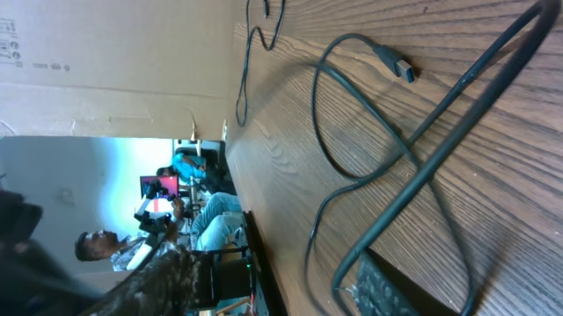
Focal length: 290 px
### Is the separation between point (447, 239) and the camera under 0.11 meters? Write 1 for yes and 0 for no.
0

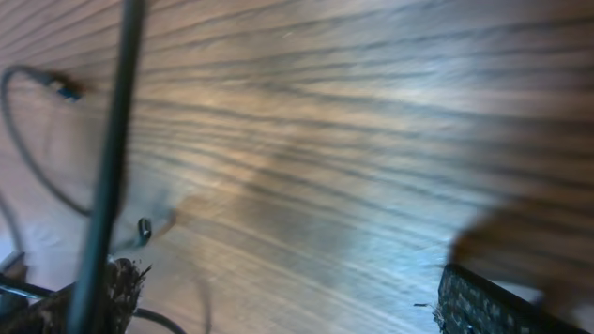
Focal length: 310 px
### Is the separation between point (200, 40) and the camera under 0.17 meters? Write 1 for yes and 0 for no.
1

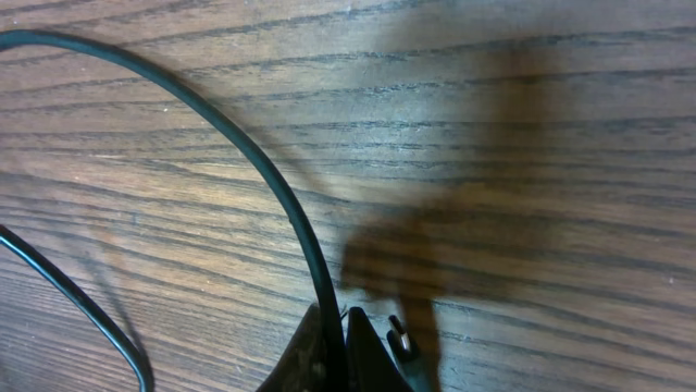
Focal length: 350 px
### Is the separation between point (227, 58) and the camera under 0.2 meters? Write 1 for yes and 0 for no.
1

